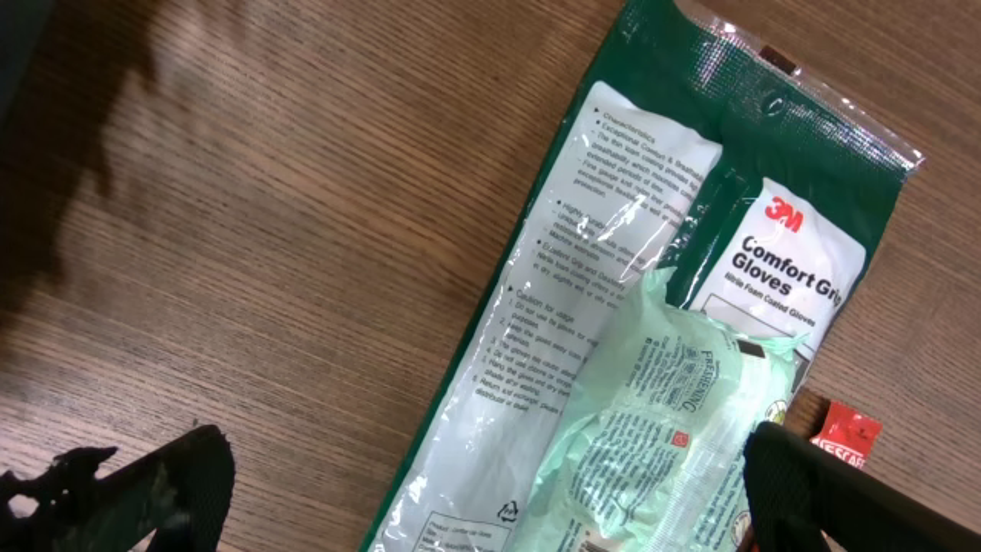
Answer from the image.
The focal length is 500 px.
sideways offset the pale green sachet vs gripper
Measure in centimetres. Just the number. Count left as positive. -5.7
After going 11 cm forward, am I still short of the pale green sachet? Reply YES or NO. NO
